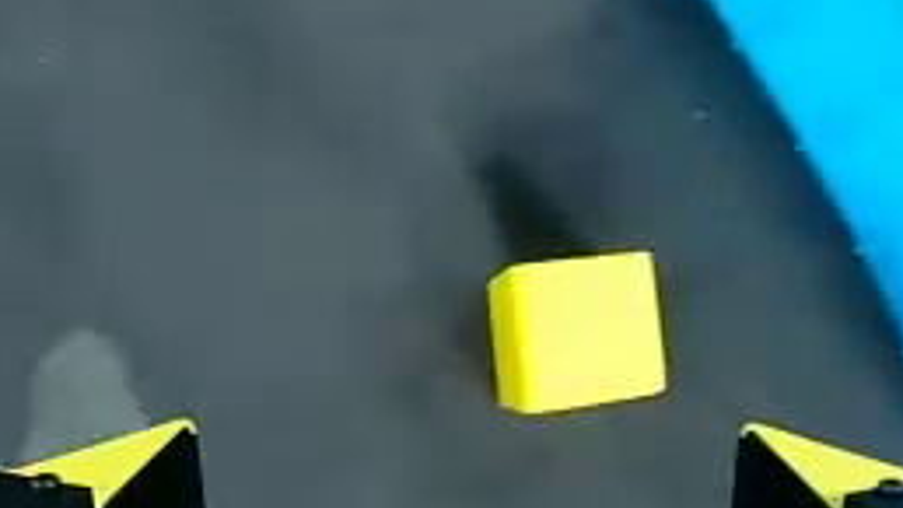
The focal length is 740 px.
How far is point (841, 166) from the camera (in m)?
0.181
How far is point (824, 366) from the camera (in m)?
0.184
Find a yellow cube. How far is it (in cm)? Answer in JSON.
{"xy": [575, 324], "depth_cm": 14.7}
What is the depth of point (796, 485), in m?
0.085
